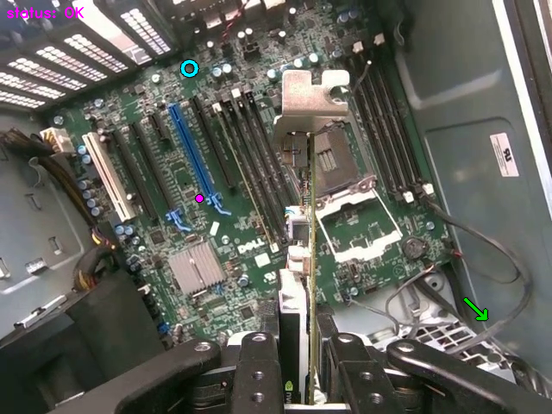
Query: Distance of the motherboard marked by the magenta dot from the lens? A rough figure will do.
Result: approx. 330 millimeters
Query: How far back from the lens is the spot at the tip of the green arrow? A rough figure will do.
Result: approx. 345 millimeters
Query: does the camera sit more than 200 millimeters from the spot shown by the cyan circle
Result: yes
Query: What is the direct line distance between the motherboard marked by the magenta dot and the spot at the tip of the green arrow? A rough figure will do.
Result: approx. 314 millimeters
